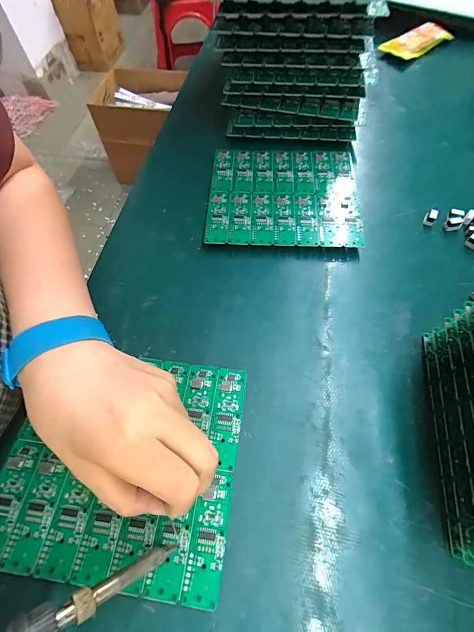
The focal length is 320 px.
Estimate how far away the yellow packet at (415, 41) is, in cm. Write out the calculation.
Endpoints: (378, 49), (453, 37)
True span ~ 11.8 cm
Span in pixels = sqrt((453 - 378)**2 + (49 - 37)**2) = 76 px
Depth = focal length * true span / span in pixels = 320 * 11.8 / 76 = 49.7 cm
